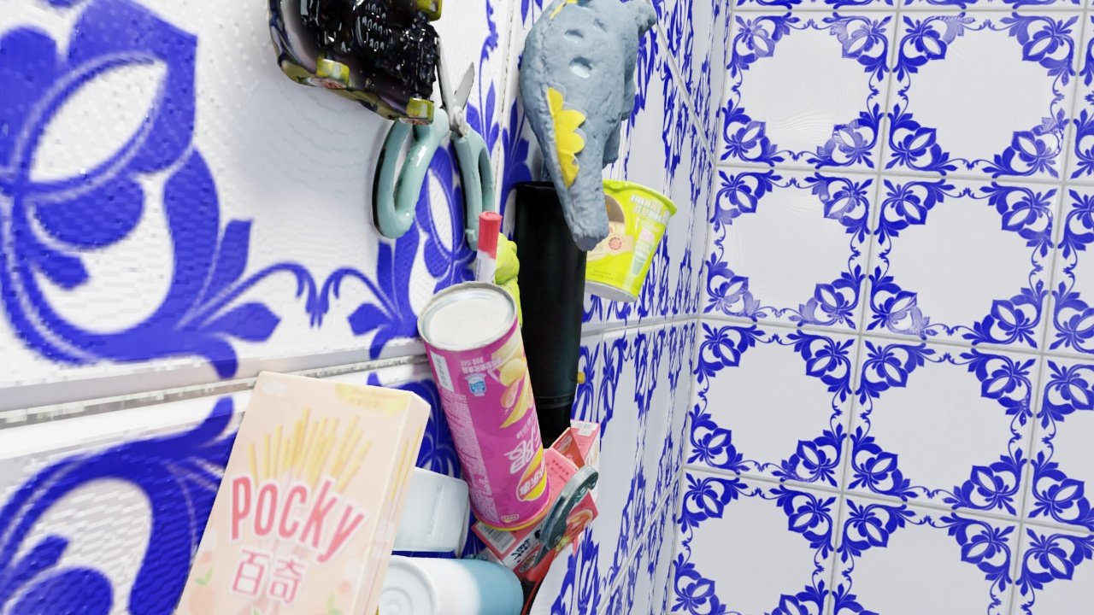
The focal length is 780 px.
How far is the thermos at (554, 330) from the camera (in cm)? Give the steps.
Opposite edges: (539, 180), (561, 434)
Physical size across the line of sight ≈ 24.0 cm
Apparent size = sqrt((561 - 539)^2 + (434 - 180)^2) = 255 px
Depth = focal length * physical size / apparent size = 780 * 24.0 / 255 = 73.4 cm
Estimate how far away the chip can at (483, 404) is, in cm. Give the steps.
Opposite edges: (456, 283), (530, 525)
Physical size across the line of sight ≈ 19.3 cm
Apparent size = sqrt((530 - 456)^2 + (525 - 283)^2) = 253 px
Depth = focal length * physical size / apparent size = 780 * 19.3 / 253 = 59.5 cm
